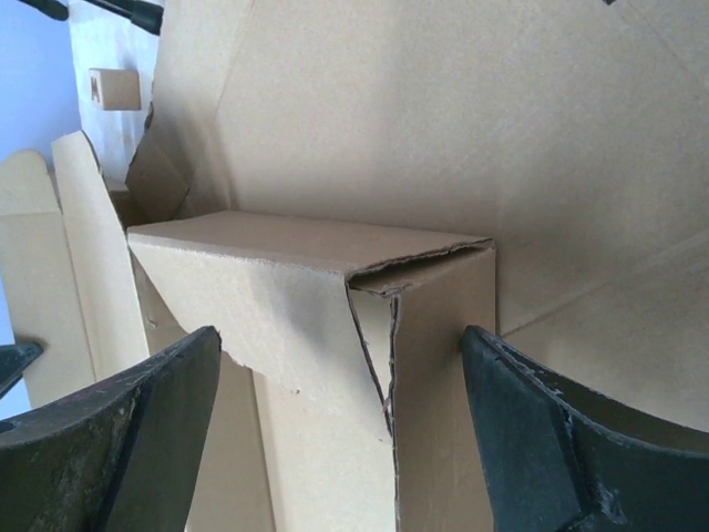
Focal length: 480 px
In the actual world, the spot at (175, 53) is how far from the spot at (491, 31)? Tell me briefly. The distance is about 9.6 inches.
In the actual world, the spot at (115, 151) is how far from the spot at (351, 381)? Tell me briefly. The distance is about 16.5 inches.
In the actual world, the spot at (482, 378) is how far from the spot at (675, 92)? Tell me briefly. The distance is about 3.5 inches.
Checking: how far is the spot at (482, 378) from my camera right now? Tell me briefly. 5.1 inches, roughly.
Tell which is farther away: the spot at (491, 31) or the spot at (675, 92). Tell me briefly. I think the spot at (491, 31).
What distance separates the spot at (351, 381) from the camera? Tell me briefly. Around 5.8 inches.
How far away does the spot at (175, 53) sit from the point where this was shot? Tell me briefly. Its depth is about 12.6 inches.
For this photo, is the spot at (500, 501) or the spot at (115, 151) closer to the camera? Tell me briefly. The spot at (500, 501) is nearer.
